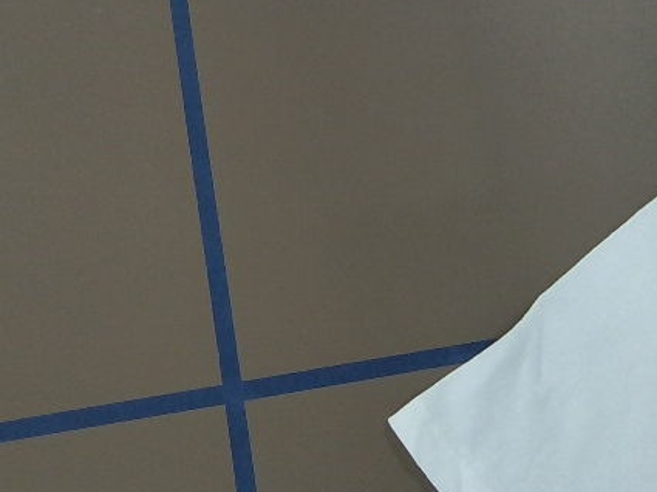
- Need depth of the surface at x=493, y=104 from the camera.
- 407 mm
- Distance between the surface at x=651, y=254 and the surface at x=45, y=180 please
- 332 mm
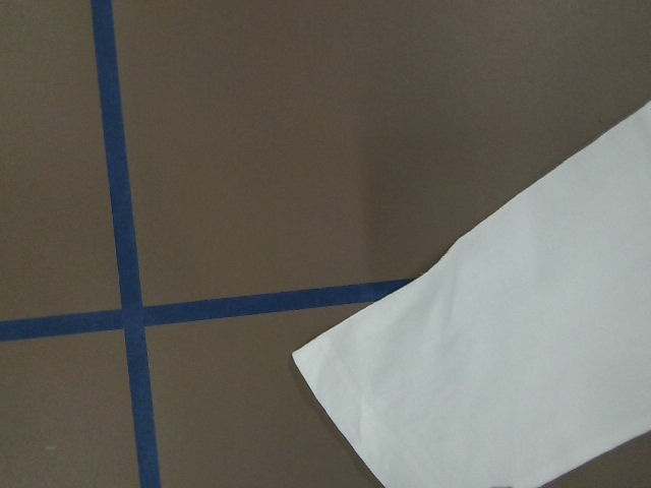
- Need depth of the surface at x=483, y=194 from the camera.
- 252 mm
- Distance between the surface at x=382, y=215 and the surface at x=531, y=143 please
- 90 mm
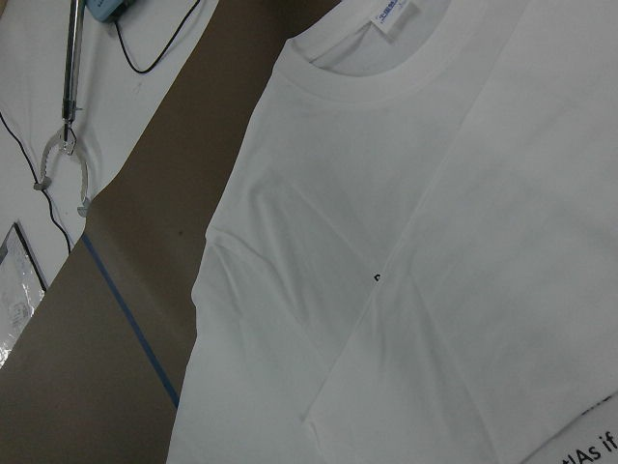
- Need depth of the surface at x=149, y=27 from the camera.
- 630 mm
- Distance between the surface at x=171, y=134 and the surface at x=582, y=412 please
- 411 mm
